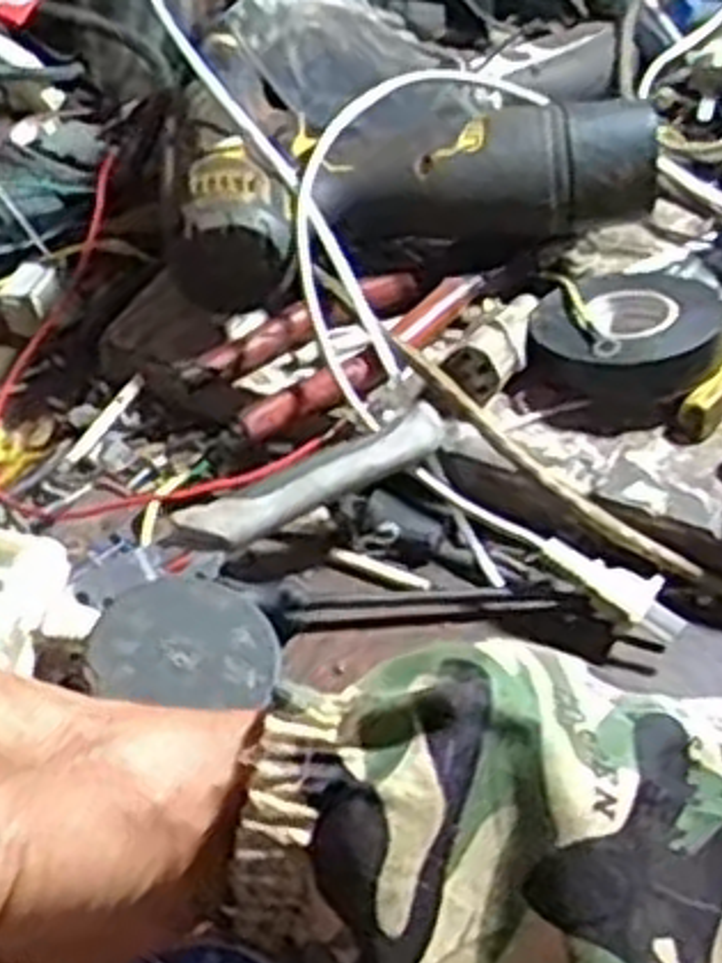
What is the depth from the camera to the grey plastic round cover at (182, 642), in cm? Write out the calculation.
Opposite edges: (87, 637), (281, 653)
True size across the line of sight ≈ 5.9 cm
Size in pixels = √((281 − 87)² + (653 − 637)²) = 195 px
Focal length ≈ 1340 px
Depth = focal length × true size / size in pixels = 1340 × 5.9 / 195 = 40.5 cm
